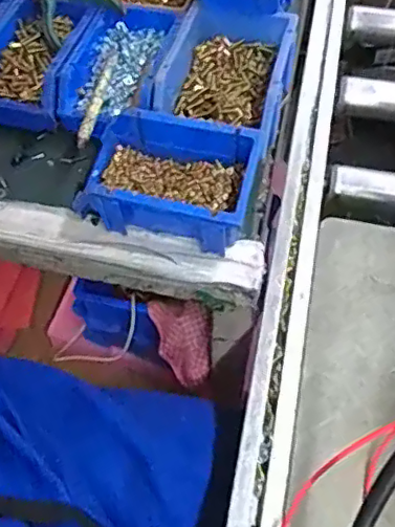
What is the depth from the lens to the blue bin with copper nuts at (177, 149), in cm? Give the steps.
Opposite edges: (94, 160), (256, 196)
Real span across the line of sight ≈ 15.6 cm
Apparent span = √((256 - 94)² + (196 - 160)²) = 166 px
Focal length ≈ 610 px
Depth = focal length × real span / apparent span = 610 × 15.6 / 166 = 57.3 cm
